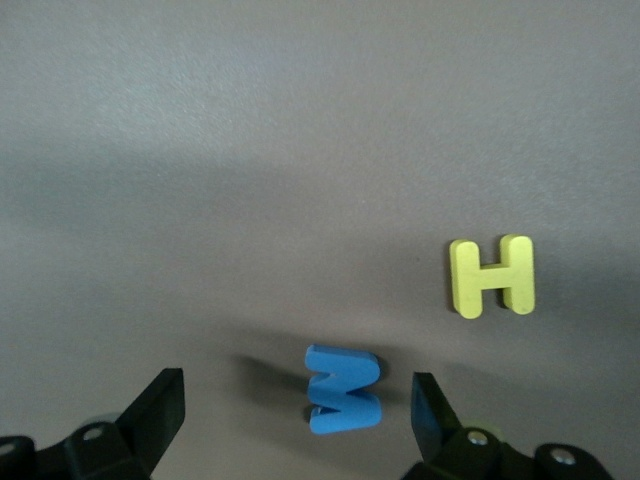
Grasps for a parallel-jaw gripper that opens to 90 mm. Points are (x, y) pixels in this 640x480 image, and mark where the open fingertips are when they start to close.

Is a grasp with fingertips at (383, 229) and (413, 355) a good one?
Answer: No

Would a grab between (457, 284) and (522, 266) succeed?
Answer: No

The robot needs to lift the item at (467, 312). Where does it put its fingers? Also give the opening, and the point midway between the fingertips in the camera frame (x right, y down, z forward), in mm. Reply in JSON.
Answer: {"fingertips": [[418, 298], [564, 251]], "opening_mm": 60, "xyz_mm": [68, 13, 157]}

